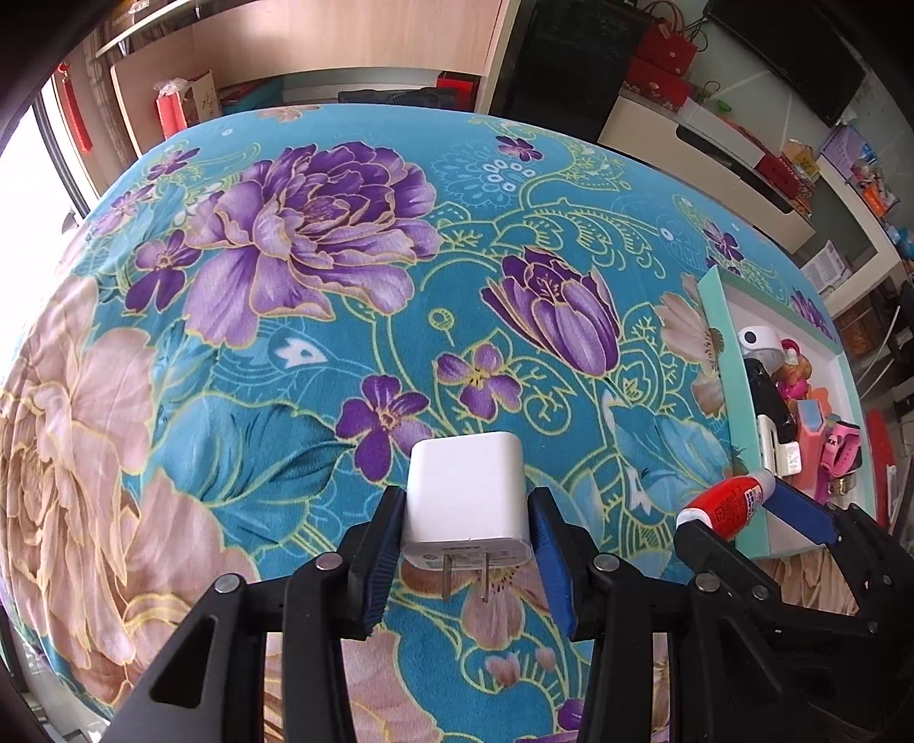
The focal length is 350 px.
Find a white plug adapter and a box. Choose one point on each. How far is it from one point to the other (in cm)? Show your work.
White plug adapter: at (466, 491), depth: about 10.5 cm
Box: at (722, 366), depth: about 20.8 cm
Gap across the image: about 19.9 cm
Depth gap = 20.8 - 10.5 = 10.3 cm
Distance = sqrt(gap across the image^2 + depth gap^2) = sqrt(19.9^2 + 10.3^2) = 22.4 cm
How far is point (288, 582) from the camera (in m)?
0.064
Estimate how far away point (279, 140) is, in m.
0.229
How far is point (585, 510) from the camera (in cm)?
15.8
